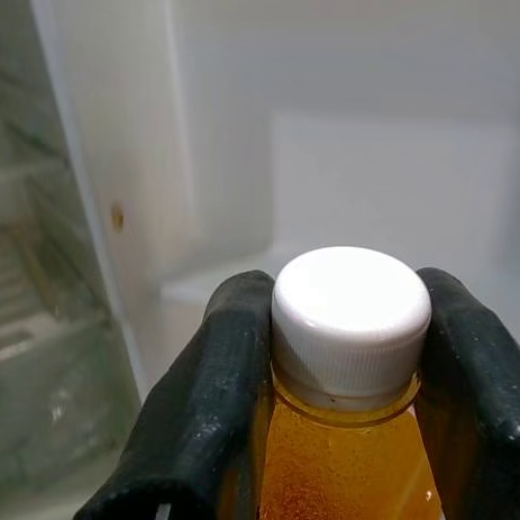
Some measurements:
the white cap range from camera (centimeters): 8
the orange juice bottle z-depth (centimeters): 9
